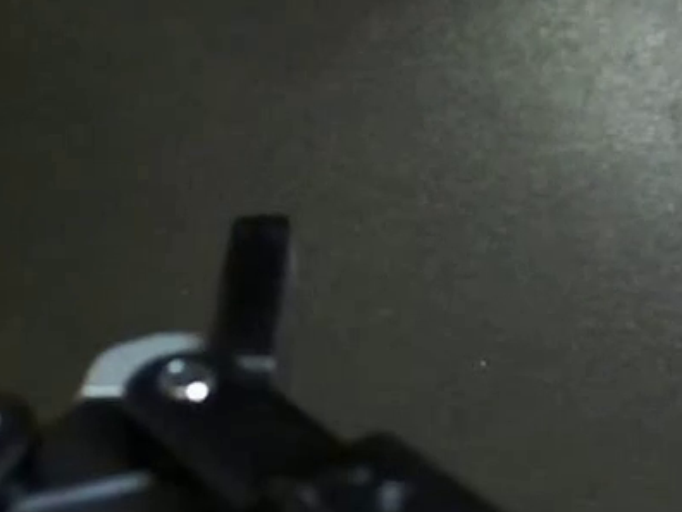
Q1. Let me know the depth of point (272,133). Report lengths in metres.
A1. 0.253 metres

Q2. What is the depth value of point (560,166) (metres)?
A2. 0.246 metres

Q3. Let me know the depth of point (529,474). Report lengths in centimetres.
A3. 28.2 centimetres

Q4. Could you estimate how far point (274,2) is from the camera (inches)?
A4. 9.5 inches

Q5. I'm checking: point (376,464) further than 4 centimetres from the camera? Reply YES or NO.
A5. YES

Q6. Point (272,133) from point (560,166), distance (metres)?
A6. 0.058 metres

